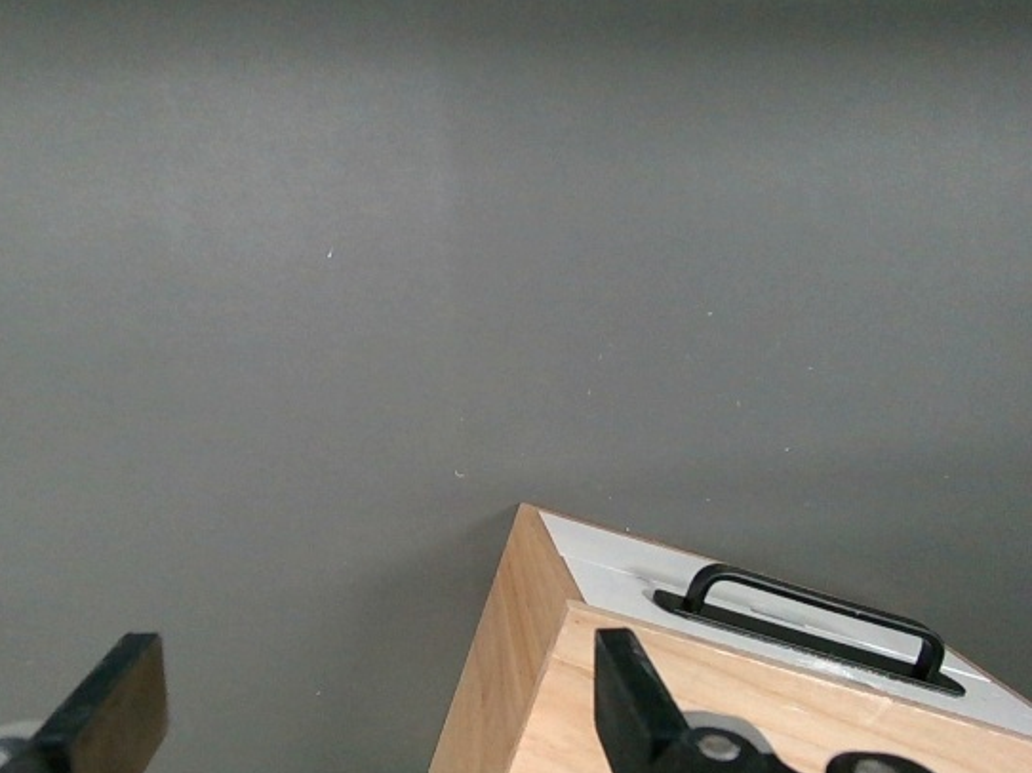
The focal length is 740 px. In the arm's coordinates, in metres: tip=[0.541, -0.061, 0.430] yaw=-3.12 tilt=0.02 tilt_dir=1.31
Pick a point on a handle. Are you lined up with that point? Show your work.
Handle: pixel (713, 574)
Spot straight below the gripper: (419, 420)
Offset right in the picture ≈ 0.182 m
Offset up in the picture ≈ -0.079 m
Picture right, in the arm's axes = (cos(yaw), sin(yaw)) = (cos(-3.12), sin(-3.12)) = (-1.000, -0.022)
Picture up, in the arm's axes = (-sin(yaw), cos(yaw)) = (0.022, -1.000)
Move = offset right · picture right + offset up · picture up = 0.182 · (-1.000, -0.022) + (-0.079) · (0.022, -1.000) = (-0.184, 0.075) m
Target = tip + move = (0.541, -0.061) + (-0.184, 0.075) = (0.357, 0.014) m
Distance to move = √((-0.184)² + 0.075²) = 0.199 m
Lined up (within 0.02 m)? 0.199 ≥ 0.02, so no
